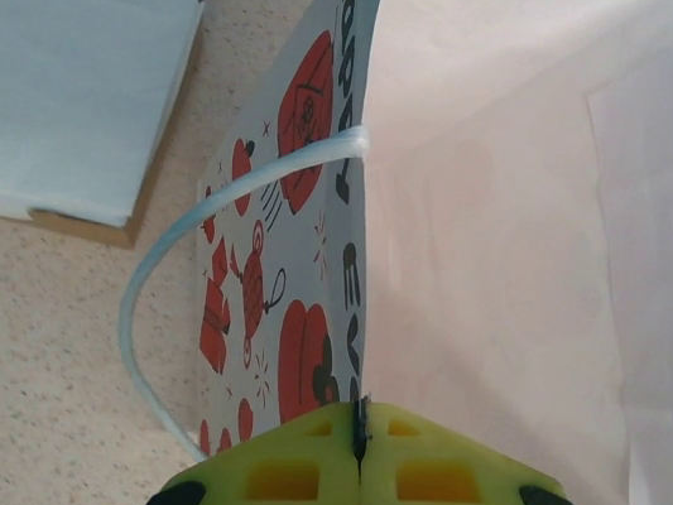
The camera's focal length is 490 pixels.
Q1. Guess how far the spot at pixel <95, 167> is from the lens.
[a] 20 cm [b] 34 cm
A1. [b]

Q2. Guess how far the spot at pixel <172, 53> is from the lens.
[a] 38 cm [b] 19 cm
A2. [a]

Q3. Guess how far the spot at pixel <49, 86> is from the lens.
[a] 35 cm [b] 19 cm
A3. [a]

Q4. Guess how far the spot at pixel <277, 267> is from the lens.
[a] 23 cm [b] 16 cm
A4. [b]

